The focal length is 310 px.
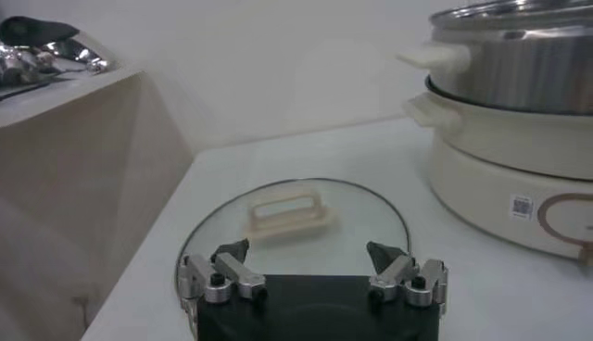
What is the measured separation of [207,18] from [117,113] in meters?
0.300

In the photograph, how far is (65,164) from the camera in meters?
0.743

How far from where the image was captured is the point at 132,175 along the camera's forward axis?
0.756m

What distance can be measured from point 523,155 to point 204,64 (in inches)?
22.84

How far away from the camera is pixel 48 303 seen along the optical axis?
97.0 centimetres

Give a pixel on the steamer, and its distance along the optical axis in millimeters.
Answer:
[514, 111], 256 millimeters

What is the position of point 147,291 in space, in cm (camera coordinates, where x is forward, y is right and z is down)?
(35.6, -17.7, 14.1)

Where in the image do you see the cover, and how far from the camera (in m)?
[292, 222], 0.365 m

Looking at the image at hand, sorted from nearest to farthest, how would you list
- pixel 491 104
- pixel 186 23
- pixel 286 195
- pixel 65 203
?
pixel 491 104 < pixel 286 195 < pixel 186 23 < pixel 65 203

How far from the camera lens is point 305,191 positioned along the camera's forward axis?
0.367m

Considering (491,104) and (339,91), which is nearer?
(491,104)

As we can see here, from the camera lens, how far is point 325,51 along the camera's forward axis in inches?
24.46

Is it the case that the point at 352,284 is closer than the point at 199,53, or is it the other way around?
the point at 352,284

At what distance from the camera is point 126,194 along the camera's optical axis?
0.779 metres

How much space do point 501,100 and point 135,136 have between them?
0.715 m

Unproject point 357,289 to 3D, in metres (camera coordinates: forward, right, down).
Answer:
(0.150, 0.029, 0.058)

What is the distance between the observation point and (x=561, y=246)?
11.16 inches

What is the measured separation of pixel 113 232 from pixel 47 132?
0.978 feet

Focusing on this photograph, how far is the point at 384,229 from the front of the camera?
37.9 cm
